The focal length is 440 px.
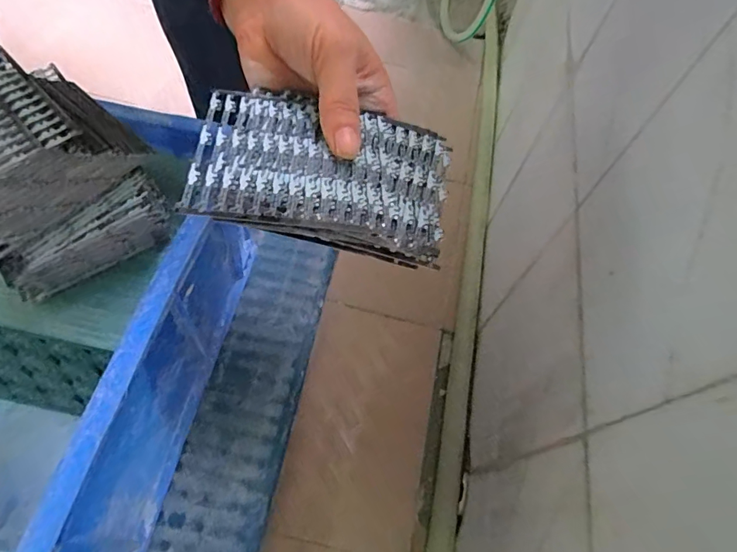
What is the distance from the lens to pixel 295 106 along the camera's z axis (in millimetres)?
244

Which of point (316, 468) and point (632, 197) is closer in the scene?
point (632, 197)

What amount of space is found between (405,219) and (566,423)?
219mm

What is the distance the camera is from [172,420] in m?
0.386

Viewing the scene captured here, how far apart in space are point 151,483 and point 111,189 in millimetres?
241

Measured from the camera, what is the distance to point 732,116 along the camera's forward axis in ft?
0.768

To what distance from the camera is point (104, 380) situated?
0.256 m

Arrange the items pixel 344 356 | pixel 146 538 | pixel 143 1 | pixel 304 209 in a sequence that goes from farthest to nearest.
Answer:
pixel 143 1 → pixel 344 356 → pixel 146 538 → pixel 304 209

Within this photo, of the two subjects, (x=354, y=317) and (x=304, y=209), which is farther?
(x=354, y=317)

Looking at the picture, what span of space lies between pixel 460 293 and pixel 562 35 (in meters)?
0.369

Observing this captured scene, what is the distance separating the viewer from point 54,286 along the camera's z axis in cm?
31.0

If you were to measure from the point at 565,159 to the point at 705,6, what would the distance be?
187mm

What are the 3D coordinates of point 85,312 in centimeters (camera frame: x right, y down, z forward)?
(-20.5, 2.7, 31.7)

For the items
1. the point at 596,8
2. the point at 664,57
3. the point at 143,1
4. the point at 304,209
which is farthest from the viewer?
the point at 143,1

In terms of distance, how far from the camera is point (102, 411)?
0.819 ft

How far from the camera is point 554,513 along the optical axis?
0.308 meters

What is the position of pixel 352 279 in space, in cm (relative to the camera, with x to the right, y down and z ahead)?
(-2.5, 0.5, 67.3)

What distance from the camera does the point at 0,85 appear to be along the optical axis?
0.250 metres

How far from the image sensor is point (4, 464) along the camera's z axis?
37.2 cm

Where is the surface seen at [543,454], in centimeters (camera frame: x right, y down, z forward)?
(14.0, 14.2, 34.9)

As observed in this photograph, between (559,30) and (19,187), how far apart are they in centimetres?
62.4

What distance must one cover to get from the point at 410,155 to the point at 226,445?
1.031 feet
